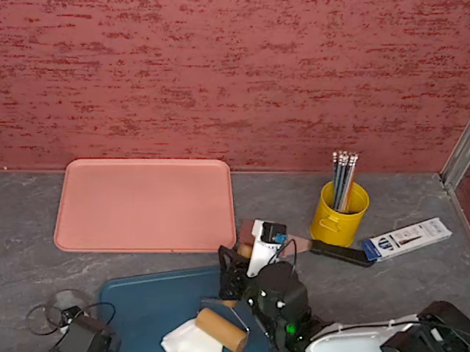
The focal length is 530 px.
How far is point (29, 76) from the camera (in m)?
1.06
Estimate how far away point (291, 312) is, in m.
0.73
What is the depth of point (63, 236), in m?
1.11
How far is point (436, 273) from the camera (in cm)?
107.5
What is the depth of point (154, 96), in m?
1.10
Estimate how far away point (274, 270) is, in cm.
75.6
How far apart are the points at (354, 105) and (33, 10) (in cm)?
67.1
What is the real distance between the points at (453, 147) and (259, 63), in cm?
52.1
